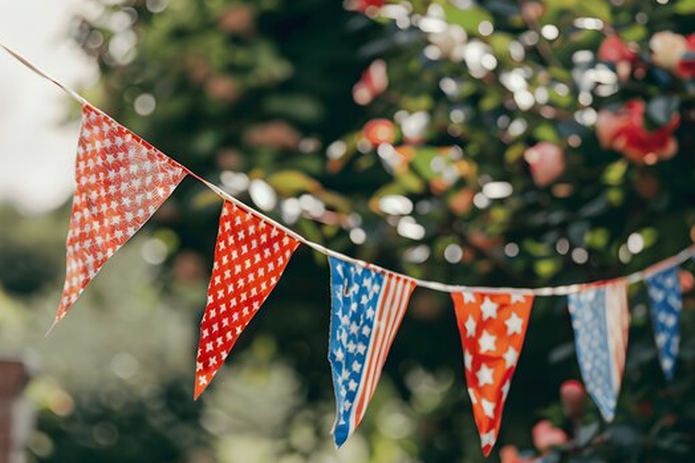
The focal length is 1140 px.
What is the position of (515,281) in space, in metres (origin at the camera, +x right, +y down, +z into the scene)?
(0.49, 0.15, 3.33)

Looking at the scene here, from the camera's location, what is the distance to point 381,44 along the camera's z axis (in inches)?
127

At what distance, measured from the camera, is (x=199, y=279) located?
4151 mm

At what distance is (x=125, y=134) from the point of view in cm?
194

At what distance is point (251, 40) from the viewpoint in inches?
162

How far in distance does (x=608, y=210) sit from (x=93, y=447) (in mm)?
8277

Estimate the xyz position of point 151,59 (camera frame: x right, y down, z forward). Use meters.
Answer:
(-0.72, -0.63, 4.18)

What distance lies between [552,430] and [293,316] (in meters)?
1.61

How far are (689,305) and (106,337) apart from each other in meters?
8.43

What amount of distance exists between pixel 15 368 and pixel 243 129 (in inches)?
47.9

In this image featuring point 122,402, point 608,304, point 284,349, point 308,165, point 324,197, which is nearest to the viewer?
point 608,304

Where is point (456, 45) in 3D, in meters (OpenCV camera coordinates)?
(0.30, -0.50, 3.08)

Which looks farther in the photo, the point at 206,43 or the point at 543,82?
the point at 206,43

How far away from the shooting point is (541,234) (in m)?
3.27

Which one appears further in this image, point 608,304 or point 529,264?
point 529,264

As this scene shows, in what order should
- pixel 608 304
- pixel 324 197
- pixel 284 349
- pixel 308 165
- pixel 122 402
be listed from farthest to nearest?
1. pixel 122 402
2. pixel 284 349
3. pixel 308 165
4. pixel 324 197
5. pixel 608 304

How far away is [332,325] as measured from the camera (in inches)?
85.0

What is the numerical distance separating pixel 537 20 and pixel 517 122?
1.02 ft

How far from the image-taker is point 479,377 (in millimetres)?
2384

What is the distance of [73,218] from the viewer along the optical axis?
1.91 meters

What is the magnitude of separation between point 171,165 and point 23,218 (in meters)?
16.6

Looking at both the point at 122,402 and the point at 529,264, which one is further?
the point at 122,402

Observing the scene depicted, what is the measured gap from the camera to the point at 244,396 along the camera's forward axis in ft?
36.8
